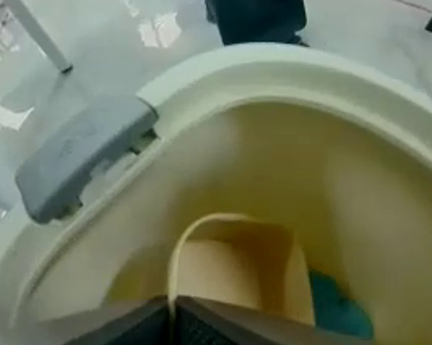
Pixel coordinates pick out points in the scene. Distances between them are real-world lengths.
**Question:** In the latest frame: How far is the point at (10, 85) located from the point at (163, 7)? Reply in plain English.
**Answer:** Estimated: 82.3 centimetres.

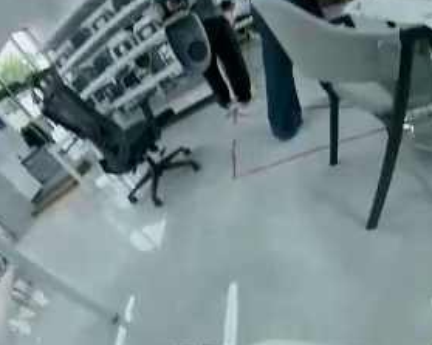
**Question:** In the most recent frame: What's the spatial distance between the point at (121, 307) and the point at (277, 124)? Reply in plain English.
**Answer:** Close to 143.1 centimetres.

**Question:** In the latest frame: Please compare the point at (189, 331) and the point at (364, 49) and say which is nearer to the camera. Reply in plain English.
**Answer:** It looks like the point at (364, 49) is nearer.

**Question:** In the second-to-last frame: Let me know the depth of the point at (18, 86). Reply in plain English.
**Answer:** Estimated at 86.5 centimetres.

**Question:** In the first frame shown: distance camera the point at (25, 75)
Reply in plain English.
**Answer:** Depth: 90.3 centimetres.

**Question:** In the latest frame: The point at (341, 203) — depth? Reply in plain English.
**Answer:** 93.1 centimetres.

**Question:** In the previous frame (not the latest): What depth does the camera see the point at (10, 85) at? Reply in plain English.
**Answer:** That's 89.4 centimetres.

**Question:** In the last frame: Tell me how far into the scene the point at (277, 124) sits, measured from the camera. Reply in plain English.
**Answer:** It's 151.7 centimetres away.

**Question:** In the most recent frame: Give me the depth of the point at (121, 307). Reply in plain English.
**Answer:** Estimated at 101.8 centimetres.

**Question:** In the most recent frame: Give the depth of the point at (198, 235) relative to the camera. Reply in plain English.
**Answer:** Around 118.2 centimetres.

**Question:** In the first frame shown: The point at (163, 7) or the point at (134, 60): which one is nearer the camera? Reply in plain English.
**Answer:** It looks like the point at (134, 60) is nearer.

